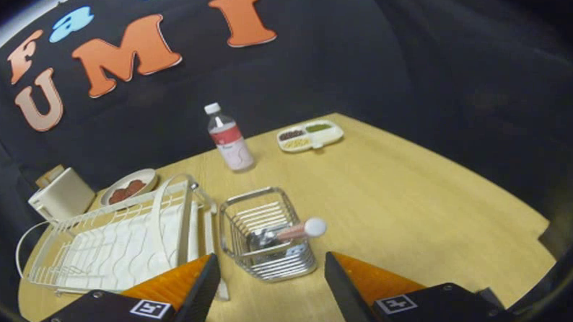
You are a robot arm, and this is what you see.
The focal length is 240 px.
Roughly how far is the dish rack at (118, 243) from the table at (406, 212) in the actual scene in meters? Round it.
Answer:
0.48
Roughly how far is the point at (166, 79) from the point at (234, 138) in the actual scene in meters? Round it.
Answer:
0.36
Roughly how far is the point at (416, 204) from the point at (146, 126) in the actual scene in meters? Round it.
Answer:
0.71
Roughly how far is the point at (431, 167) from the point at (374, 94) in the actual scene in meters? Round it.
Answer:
0.45
